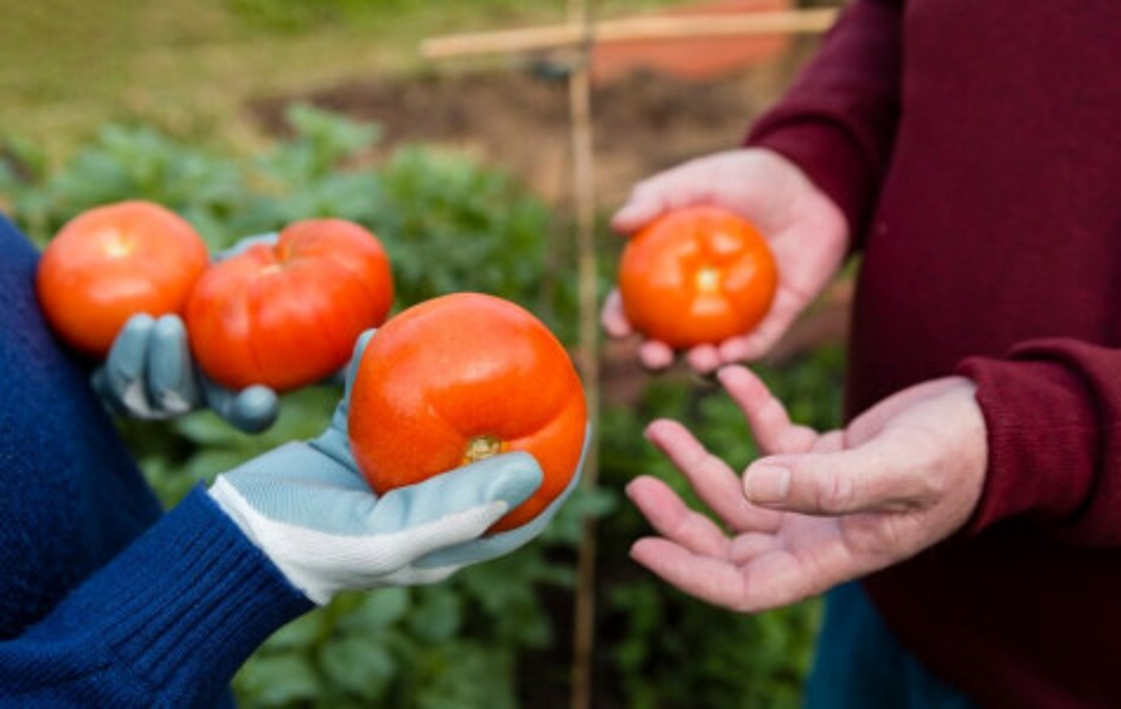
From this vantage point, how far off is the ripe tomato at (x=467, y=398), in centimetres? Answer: 74.5 centimetres, roughly.
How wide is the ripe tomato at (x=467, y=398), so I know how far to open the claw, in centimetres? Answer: That'd be about 10.4 centimetres.
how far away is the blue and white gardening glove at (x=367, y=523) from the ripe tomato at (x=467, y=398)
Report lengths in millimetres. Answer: That's roughly 75 millimetres.
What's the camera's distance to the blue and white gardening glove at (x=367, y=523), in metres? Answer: 0.708 metres from the camera.
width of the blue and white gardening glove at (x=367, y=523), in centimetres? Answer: It's about 10.6 centimetres across.
